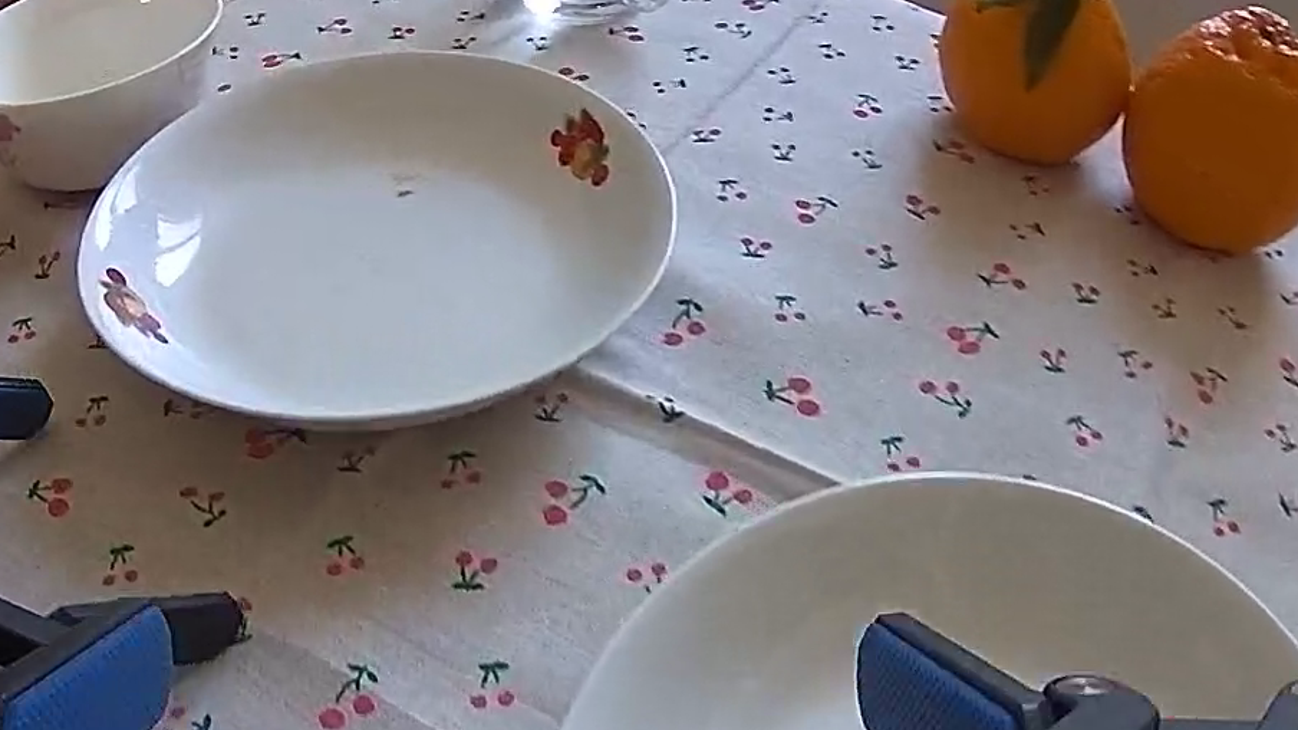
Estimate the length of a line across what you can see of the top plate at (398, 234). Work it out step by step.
Physical size ~ 17.8 cm
Edges: (81, 273), (673, 207)
Size in the image = sqrt((673 - 81)**2 + (273 - 207)**2) = 596 px
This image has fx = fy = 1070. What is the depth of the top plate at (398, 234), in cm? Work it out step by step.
Depth = focal length * physical size / size in the image = 1070 * 17.8 / 596 = 32.0 cm
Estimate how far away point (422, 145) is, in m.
0.377
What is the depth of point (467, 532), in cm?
26.9
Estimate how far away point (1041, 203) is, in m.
0.361
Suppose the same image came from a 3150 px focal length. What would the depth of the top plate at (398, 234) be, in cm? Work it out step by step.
Depth = focal length * physical size / size in the image = 3150 * 17.8 / 596 = 94.1 cm
